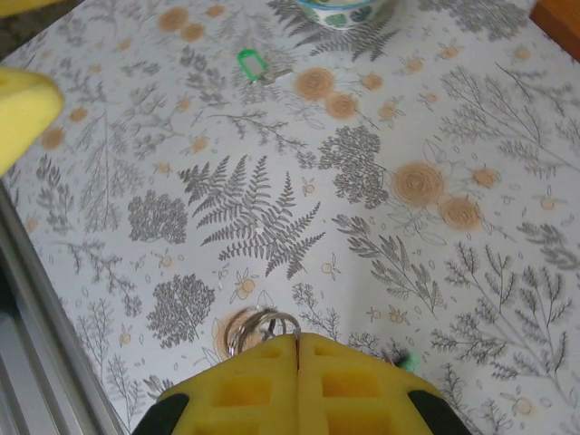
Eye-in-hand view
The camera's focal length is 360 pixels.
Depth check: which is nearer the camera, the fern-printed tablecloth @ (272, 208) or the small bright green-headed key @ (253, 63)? fern-printed tablecloth
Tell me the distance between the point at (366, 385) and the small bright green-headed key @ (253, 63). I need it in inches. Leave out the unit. 14.6
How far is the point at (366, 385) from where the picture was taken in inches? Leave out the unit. 2.8
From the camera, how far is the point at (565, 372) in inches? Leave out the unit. 9.2
